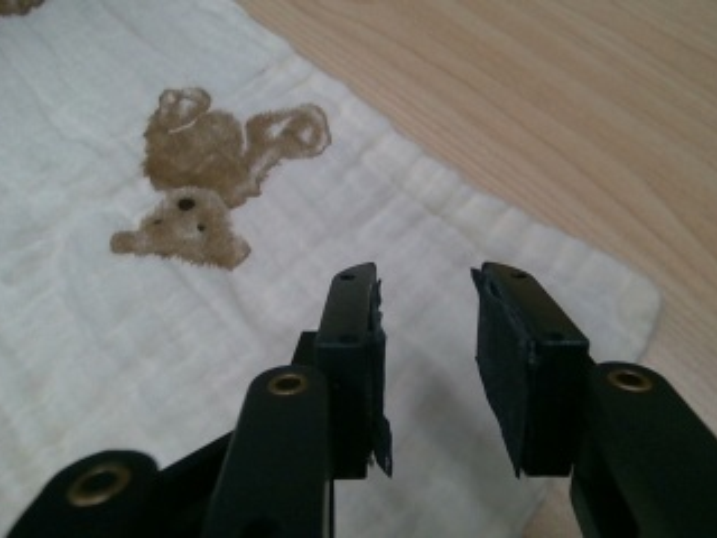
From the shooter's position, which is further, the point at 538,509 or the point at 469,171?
the point at 469,171

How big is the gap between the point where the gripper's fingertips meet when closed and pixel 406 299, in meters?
0.03

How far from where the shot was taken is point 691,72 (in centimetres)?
17.2

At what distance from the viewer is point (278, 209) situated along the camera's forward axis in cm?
15.8

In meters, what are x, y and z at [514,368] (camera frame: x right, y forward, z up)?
(0.025, 0.075, -0.016)

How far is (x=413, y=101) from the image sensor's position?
17.4cm

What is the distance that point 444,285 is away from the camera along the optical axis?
0.14 m

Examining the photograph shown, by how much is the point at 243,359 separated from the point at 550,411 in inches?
3.58

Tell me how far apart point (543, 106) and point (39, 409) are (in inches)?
7.21

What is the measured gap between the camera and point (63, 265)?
155mm

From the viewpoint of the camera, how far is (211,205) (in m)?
0.16

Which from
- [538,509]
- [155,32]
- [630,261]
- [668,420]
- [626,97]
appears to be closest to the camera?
[668,420]

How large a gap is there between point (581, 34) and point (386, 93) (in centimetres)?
8.2

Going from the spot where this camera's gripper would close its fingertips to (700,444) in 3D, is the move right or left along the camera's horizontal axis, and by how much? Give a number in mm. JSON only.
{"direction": "right", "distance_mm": 24}

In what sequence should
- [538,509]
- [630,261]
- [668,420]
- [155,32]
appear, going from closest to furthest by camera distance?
[668,420] < [538,509] < [630,261] < [155,32]

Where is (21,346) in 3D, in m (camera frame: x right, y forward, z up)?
(-0.096, 0.144, -0.022)

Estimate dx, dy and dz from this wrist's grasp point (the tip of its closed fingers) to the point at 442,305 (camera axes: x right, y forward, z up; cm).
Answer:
(0.9, 2.9, -0.4)

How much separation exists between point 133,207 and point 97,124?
0.04 m

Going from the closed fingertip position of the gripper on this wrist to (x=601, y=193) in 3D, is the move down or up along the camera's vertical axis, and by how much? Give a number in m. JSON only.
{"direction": "up", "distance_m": 0.031}

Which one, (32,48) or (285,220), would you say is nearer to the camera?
(285,220)

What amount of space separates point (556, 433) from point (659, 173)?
12.3 cm

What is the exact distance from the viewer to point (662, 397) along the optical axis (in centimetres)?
6.2

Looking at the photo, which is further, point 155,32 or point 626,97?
point 155,32

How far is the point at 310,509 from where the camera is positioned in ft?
0.16

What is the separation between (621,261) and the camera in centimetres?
14.2

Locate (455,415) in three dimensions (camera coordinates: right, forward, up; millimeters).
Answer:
(26, 127, -39)
